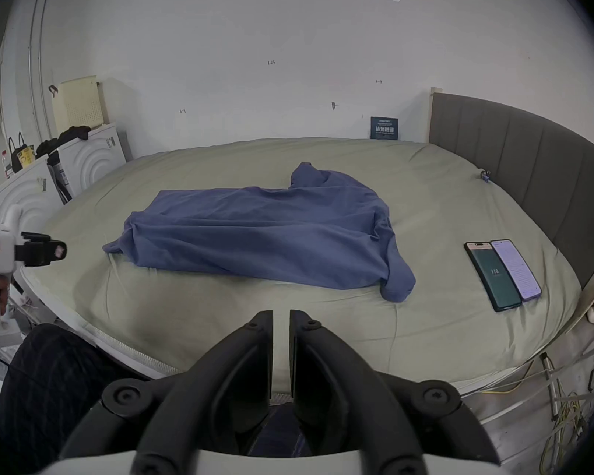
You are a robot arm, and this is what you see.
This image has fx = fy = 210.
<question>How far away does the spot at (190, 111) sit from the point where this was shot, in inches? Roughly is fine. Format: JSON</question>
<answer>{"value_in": 43}</answer>
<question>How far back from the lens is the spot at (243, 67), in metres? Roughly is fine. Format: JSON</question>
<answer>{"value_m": 0.91}</answer>
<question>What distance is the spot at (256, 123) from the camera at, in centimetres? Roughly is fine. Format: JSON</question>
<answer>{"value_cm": 113}</answer>
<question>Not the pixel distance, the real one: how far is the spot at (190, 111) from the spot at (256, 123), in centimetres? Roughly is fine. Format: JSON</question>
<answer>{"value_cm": 47}</answer>
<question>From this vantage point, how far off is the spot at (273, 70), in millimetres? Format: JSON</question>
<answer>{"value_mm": 923}</answer>
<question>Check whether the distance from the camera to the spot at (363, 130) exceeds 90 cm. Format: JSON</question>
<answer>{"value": true}</answer>
